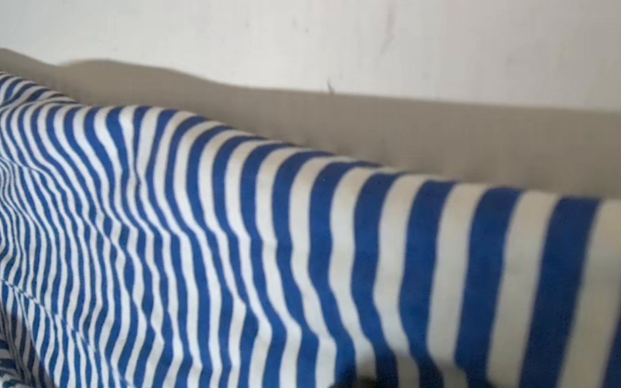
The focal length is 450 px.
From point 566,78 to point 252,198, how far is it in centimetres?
6.3

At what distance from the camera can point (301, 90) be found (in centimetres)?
9.5

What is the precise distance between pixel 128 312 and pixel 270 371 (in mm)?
64

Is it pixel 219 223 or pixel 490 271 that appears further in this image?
pixel 219 223

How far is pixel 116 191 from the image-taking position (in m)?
0.138

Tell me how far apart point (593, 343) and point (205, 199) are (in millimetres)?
80

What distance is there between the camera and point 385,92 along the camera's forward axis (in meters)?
0.083

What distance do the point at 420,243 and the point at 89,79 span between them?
126 mm

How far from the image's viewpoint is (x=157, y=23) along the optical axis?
0.122m

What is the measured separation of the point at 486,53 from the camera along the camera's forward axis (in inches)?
2.73

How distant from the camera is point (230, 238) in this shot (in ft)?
0.356

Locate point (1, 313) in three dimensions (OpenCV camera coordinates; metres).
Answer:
(-0.154, 0.054, 0.248)

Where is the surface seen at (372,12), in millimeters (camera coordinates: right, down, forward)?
(12, -32, 80)

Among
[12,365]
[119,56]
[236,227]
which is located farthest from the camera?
[12,365]

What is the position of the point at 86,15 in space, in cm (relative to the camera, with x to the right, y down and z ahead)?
(-7.0, -5.4, 14.6)

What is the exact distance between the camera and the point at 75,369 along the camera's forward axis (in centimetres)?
19.2

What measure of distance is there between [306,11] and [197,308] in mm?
80

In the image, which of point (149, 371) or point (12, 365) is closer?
point (149, 371)

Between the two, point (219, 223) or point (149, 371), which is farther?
point (149, 371)

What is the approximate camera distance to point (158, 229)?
5.16 inches

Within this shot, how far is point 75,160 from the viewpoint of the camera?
0.483ft

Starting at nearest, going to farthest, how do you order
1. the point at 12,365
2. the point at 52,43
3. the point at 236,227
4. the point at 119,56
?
the point at 236,227 < the point at 119,56 < the point at 52,43 < the point at 12,365

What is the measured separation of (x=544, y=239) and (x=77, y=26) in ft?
0.494
